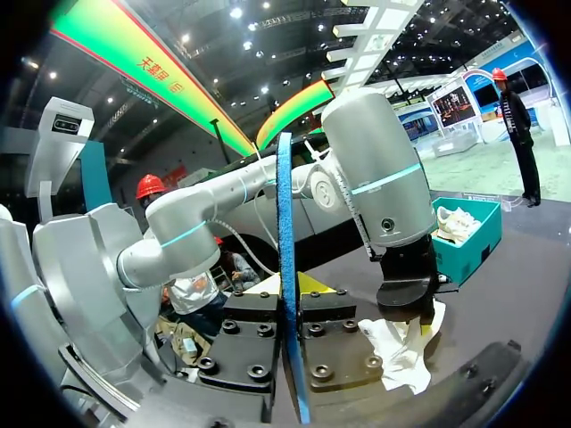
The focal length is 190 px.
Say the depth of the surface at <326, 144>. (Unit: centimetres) About 276.8 centimetres
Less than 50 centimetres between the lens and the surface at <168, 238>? Yes
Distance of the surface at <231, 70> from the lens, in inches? About 179.7 inches
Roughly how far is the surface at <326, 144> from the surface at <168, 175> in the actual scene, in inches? About 241.9 inches
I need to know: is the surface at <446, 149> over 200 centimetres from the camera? Yes
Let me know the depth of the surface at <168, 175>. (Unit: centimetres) About 608.0 centimetres
